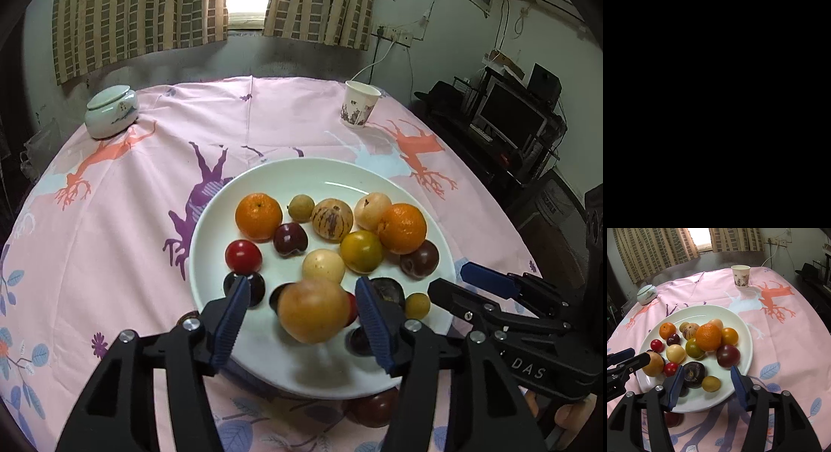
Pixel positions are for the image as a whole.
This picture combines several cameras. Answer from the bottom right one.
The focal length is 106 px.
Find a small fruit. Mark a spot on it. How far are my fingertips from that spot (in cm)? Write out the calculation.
Where the fingertips would meet: pixel (709, 369), depth: about 12.9 cm
Small fruit: pixel (710, 383), depth: about 14.8 cm
Forward = object depth - fingertip depth = 14.8 - 12.9 = 1.9 cm
Right of the fingertips: about 0.3 cm
Down from the fingertips: about 2.7 cm
Total distance = sqrt(forward^2 + right^2 + down^2) = sqrt(1.9^2 + 0.3^2 + 2.7^2) = 3.3 cm
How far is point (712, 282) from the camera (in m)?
0.44
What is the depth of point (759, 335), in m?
0.21
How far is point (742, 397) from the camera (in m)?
0.08
